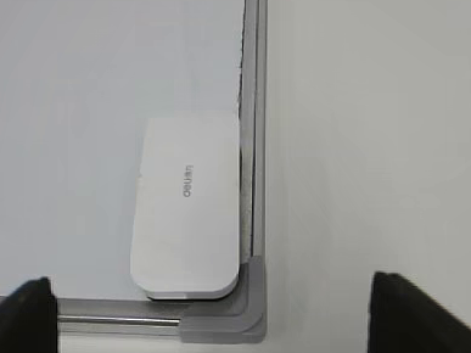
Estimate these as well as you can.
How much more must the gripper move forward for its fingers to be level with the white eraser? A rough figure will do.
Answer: About 0.22 metres
